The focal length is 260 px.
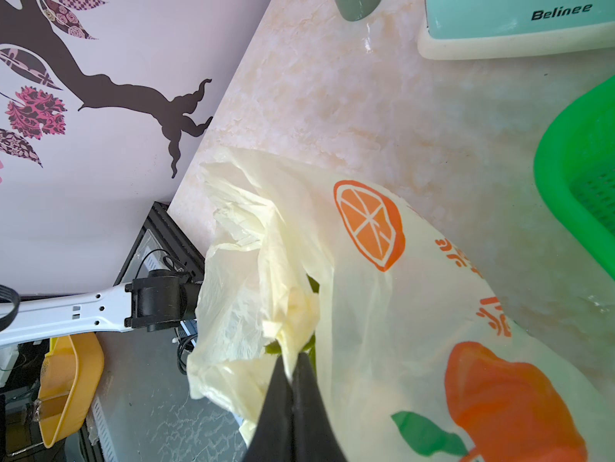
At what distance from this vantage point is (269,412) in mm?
67

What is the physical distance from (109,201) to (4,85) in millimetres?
261

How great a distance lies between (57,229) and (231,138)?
0.433 meters

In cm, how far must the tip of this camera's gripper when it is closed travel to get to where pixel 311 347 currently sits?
1.0

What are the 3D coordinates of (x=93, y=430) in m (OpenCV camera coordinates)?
(-0.549, 0.475, 0.639)

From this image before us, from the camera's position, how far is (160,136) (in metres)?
0.594

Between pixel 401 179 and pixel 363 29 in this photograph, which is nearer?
pixel 401 179

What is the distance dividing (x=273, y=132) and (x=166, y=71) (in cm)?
27.9

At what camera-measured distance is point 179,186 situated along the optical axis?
63.0 cm

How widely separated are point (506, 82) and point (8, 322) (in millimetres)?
688

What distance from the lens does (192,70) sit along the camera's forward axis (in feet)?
1.869

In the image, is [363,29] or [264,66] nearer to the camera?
[363,29]

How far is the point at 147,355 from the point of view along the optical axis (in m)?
0.582

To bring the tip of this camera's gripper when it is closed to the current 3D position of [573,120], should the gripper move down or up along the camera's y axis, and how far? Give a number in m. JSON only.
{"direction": "up", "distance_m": 0.134}

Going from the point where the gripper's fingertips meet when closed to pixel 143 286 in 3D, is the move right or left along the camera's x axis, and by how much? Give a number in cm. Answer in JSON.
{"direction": "left", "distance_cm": 24.1}

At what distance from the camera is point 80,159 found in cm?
50.2

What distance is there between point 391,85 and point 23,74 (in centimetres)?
60.1

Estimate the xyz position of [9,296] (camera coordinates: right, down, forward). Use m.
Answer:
(-0.391, 0.080, 0.314)

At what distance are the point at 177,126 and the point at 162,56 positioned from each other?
0.465ft

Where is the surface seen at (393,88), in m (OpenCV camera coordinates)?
(0.130, -0.204, 0.400)

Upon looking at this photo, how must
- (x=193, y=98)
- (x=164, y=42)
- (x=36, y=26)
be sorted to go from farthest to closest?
1. (x=193, y=98)
2. (x=164, y=42)
3. (x=36, y=26)

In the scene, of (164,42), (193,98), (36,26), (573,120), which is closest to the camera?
(573,120)

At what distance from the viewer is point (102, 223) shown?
1.974 ft

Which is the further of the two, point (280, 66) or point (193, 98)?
point (193, 98)

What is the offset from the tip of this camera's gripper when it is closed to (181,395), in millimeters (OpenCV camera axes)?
(-249, 259, 416)

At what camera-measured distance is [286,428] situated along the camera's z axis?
0.064 meters

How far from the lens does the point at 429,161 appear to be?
0.361 meters
